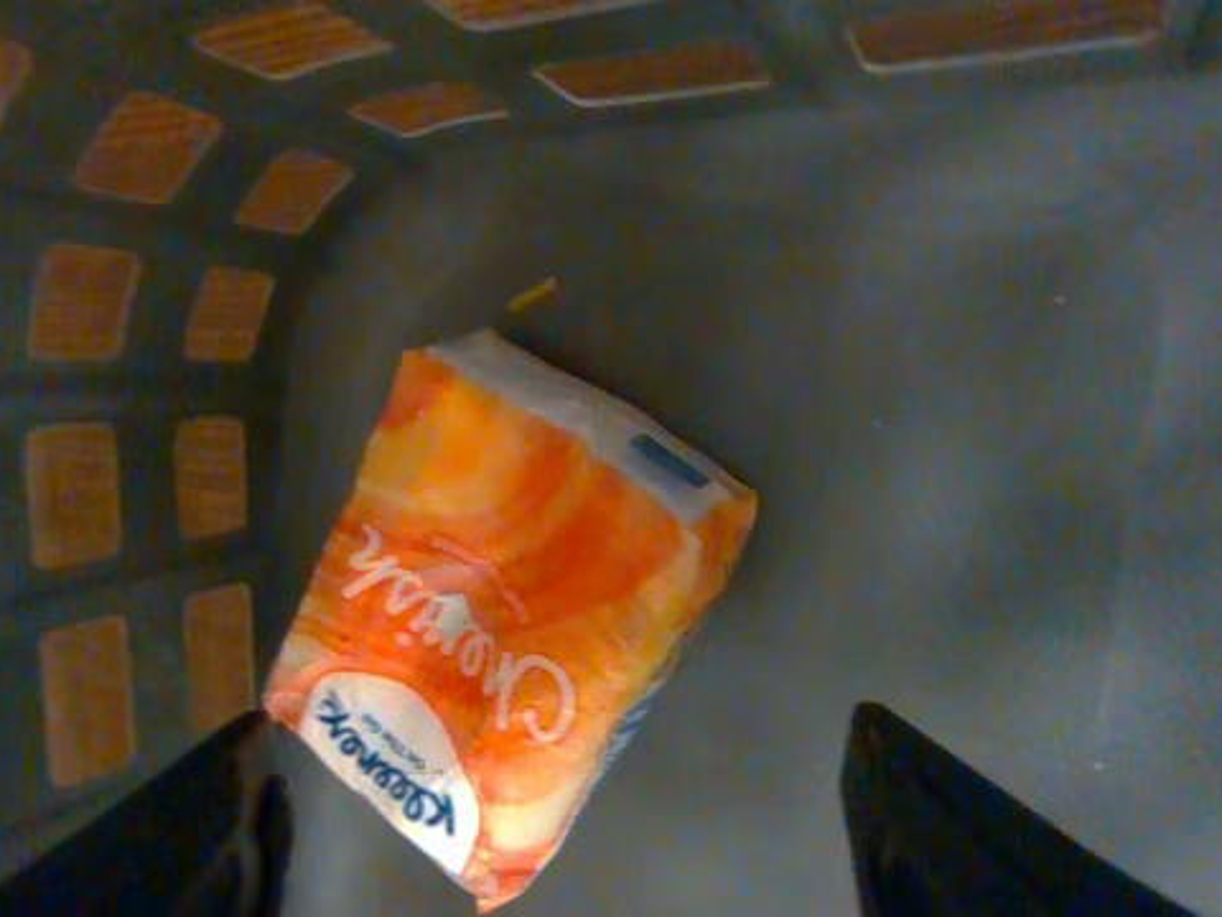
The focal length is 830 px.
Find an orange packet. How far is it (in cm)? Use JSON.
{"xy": [540, 536], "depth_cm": 11.6}
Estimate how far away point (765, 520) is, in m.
0.123
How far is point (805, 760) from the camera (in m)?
0.125
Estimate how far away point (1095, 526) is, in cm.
10.5
